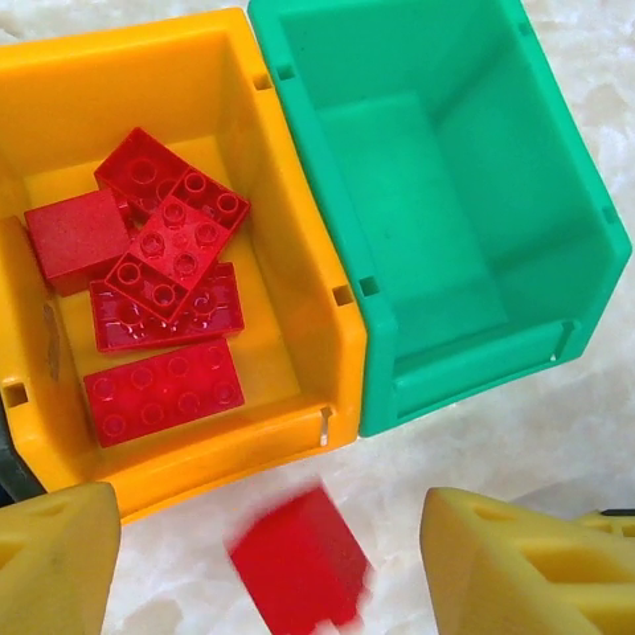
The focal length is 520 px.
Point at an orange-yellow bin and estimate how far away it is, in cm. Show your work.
Position in the image: (29, 115)
Endpoints: (103, 31), (212, 486)
Apparent span = √((212 − 103)² + (486 − 31)²) = 468 px
Actual span ≈ 17.9 cm
Depth = focal length × actual span ÷ apparent span = 520 × 17.9 ÷ 468 = 19.9 cm
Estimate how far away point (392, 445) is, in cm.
26.1
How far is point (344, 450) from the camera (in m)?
0.257
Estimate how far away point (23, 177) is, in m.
0.247
